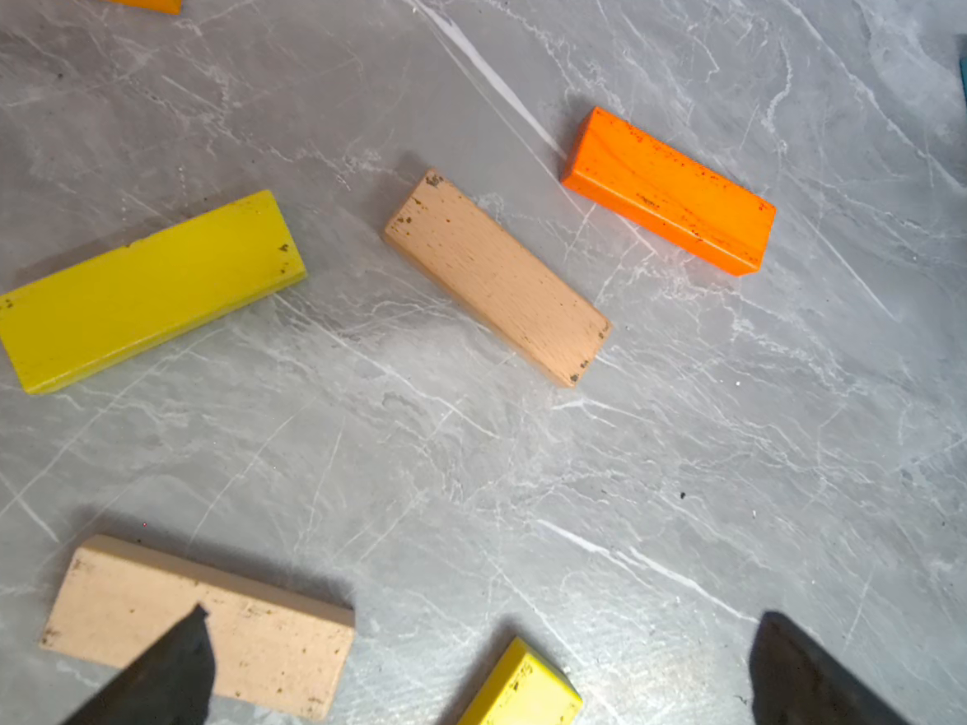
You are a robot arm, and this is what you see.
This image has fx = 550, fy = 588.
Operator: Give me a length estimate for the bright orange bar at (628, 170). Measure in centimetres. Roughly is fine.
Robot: 9
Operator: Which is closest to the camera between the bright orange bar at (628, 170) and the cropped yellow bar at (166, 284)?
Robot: cropped yellow bar
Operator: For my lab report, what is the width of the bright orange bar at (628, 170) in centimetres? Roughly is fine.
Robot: 3
